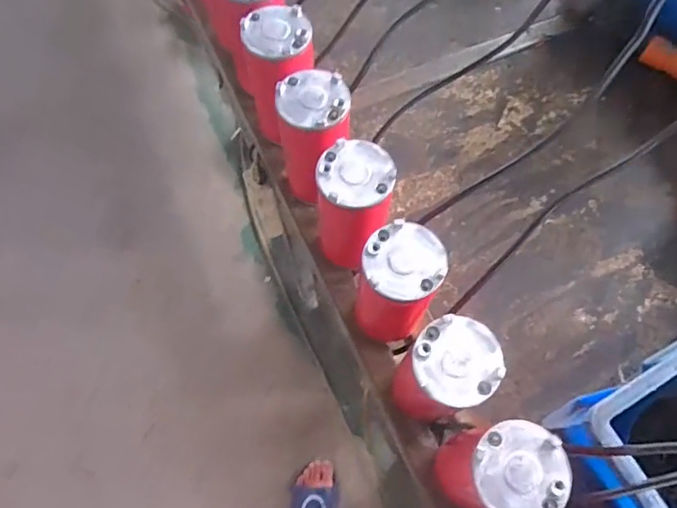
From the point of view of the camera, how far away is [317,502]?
118.9 cm

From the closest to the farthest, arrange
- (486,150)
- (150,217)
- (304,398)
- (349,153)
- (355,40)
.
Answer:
1. (349,153)
2. (486,150)
3. (355,40)
4. (304,398)
5. (150,217)

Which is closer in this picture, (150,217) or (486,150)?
(486,150)

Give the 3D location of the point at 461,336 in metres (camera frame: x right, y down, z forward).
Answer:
(0.106, 0.070, 0.409)

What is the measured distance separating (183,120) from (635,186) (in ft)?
5.036

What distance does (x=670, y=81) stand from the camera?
0.718 meters

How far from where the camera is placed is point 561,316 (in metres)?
0.593

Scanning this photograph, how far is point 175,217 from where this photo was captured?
168.6 cm

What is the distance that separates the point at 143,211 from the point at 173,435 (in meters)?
0.907

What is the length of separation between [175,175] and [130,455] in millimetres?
1072

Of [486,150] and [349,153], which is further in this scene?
[486,150]

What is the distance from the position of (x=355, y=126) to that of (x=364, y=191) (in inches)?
11.26

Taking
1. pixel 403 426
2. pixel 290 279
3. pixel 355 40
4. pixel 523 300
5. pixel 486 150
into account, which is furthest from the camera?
pixel 290 279

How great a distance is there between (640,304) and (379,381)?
0.347 metres

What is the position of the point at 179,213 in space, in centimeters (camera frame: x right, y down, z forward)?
(-54.0, -13.6, 169.5)

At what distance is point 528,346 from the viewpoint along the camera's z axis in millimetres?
579

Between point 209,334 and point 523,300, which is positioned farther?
point 209,334

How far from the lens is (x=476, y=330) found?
1.359 feet

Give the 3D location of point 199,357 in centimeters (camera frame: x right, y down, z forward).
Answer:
(-49.8, 37.4, 178.7)

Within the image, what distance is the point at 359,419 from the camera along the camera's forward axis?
1.320 meters

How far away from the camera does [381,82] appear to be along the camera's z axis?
0.744 metres

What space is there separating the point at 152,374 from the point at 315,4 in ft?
5.102

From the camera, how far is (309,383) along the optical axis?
132.7cm
